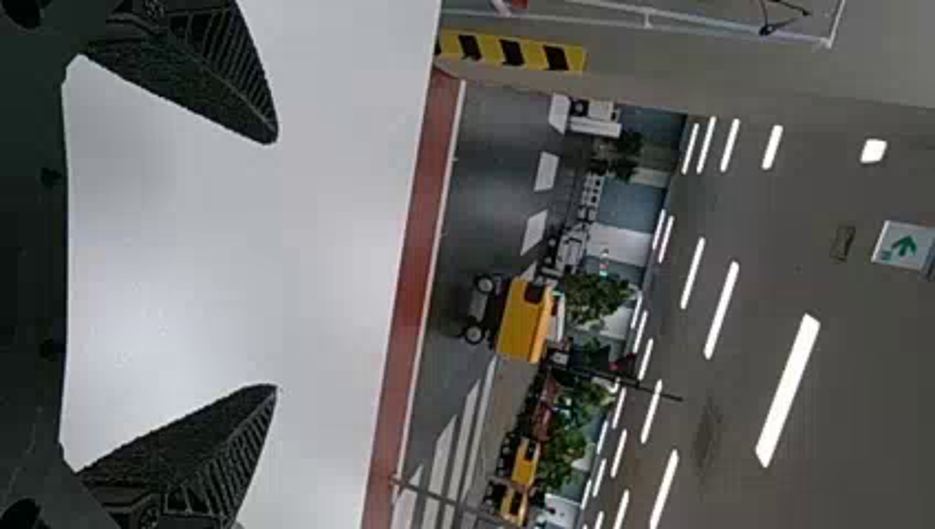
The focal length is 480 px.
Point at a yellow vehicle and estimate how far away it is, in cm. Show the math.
Position in the image: (510, 303)
Opposite edges: (500, 354), (518, 279)
Span in the image = √((518 - 500)² + (354 - 279)²) = 77 px
Real span ≈ 72.3 cm
Distance from the camera = focal length · real span / span in the image = 480 · 72.3 / 77 = 450.7 cm
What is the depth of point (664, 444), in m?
7.383
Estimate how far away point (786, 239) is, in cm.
457.9
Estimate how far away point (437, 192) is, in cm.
327.0
